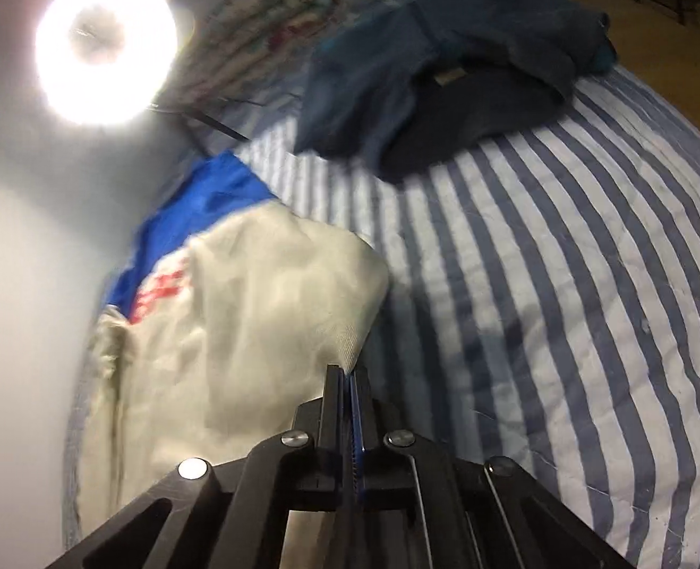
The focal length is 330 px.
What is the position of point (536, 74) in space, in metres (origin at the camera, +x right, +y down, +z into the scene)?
(0.138, -0.152, 0.176)

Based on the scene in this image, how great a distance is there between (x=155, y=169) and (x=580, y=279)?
112.8cm

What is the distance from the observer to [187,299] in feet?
1.042

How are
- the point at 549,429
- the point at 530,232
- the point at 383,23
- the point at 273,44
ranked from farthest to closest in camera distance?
the point at 273,44 > the point at 383,23 > the point at 530,232 > the point at 549,429

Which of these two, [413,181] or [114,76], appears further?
[114,76]

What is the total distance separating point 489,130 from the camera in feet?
0.672

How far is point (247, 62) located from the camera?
2.725ft

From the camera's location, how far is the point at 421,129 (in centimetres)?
23.4

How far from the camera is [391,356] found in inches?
6.99

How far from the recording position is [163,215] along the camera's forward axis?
503 millimetres

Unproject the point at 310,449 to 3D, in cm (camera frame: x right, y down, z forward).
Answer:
(-0.9, 4.0, 7.3)

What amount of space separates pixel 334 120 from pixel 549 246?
21.5cm

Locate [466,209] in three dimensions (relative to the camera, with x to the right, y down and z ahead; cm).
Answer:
(7.4, -4.8, 19.6)

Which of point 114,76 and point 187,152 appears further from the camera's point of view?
point 187,152

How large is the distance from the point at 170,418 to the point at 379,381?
0.189 m

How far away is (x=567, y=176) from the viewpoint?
15.7cm

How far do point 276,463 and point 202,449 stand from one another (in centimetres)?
17.5

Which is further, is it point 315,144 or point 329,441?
point 315,144

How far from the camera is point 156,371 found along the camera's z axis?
0.288 m

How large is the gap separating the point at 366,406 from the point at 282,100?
64.4 centimetres

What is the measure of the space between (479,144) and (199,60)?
1.030 m

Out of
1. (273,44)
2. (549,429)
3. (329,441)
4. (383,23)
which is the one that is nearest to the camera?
(329,441)

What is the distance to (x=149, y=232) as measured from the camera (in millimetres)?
517
